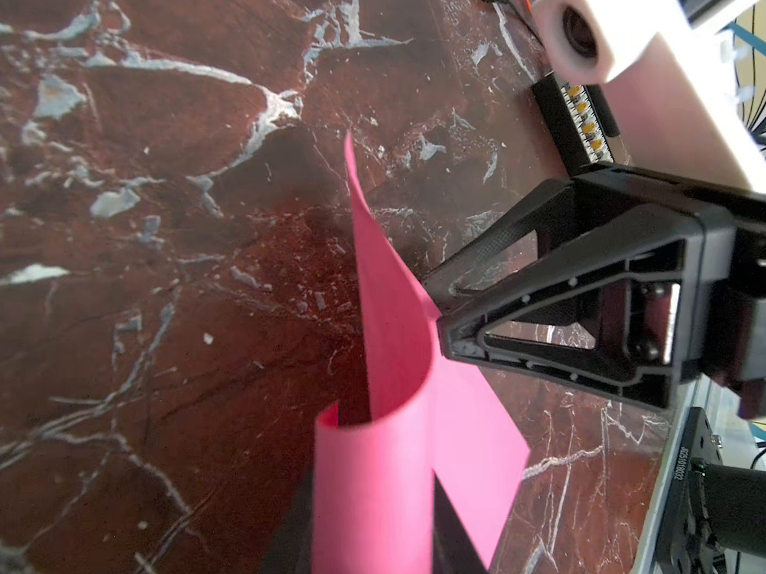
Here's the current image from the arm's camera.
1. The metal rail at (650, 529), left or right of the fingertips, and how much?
22.4 cm to the right.
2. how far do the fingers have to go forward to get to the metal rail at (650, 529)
10.7 cm.
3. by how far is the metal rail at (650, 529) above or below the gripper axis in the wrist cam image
21.7 cm down.
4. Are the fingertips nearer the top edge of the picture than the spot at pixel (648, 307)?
No.
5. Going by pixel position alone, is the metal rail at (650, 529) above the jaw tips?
No.
